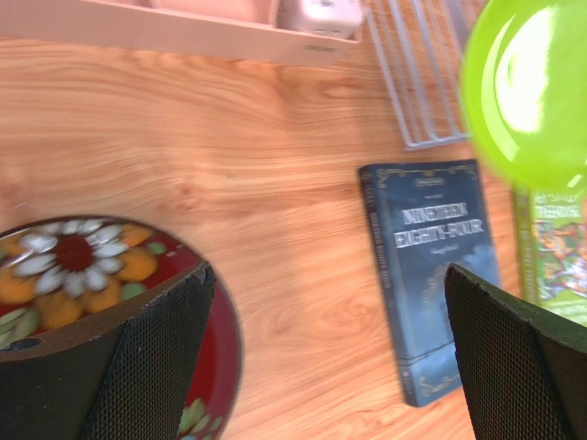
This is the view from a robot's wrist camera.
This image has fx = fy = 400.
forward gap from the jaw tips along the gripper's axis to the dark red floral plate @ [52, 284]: 2.4 centimetres
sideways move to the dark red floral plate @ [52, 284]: 14.3 centimetres left
